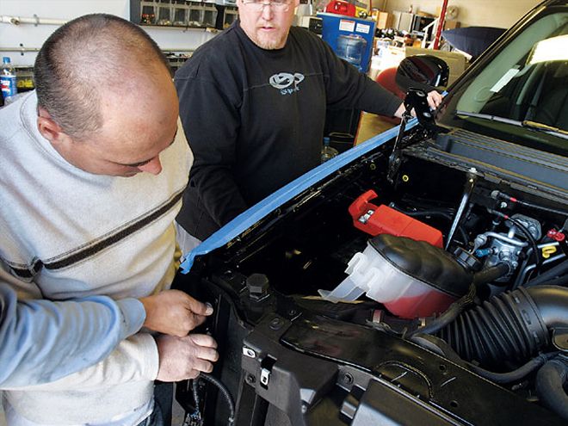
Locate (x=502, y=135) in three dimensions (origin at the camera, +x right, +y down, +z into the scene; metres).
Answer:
(0.81, -0.29, 1.69)

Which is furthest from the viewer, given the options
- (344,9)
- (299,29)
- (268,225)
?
(344,9)

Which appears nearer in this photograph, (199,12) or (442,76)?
(442,76)

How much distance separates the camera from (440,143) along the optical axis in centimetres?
171

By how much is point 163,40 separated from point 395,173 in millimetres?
2920

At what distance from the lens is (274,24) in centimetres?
172

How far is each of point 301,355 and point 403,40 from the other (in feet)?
30.4

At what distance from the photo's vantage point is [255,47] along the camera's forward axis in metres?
1.79

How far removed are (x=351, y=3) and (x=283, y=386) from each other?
5573mm

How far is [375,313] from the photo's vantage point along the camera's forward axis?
1154 mm

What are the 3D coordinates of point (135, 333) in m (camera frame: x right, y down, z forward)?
(-0.29, 0.24, 0.90)

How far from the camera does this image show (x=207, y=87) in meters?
1.66

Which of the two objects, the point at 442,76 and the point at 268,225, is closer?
the point at 268,225

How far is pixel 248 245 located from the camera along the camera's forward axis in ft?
4.10

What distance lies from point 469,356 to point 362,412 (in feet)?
1.32

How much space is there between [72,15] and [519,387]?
11.5 feet

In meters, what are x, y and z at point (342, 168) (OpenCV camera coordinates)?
(0.21, -0.16, 1.64)

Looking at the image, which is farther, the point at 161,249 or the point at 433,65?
the point at 433,65

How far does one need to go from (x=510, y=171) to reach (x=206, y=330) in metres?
1.13

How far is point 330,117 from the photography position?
4.89m

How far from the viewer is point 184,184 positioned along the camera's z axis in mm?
1095

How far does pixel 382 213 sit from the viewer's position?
4.95 feet

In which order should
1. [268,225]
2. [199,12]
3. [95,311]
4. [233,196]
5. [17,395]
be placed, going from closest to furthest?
[95,311], [17,395], [268,225], [233,196], [199,12]
